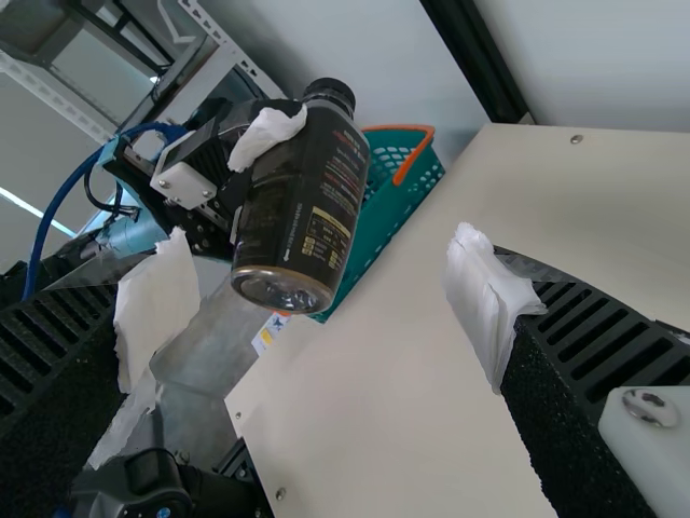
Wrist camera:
Has the spot at x=607, y=384 got more than 9 cm of space between it and the camera? no
Has the spot at x=287, y=396 got more than 100 cm of space between it and the camera? no
Has the spot at x=644, y=283 got more than 20 cm of space between it and the camera? yes
Has the teal basket at x=388, y=221 got more than 80 cm of space between it and the camera? no
Has the spot at x=498, y=109 got more than 40 cm of space between it and the camera? yes
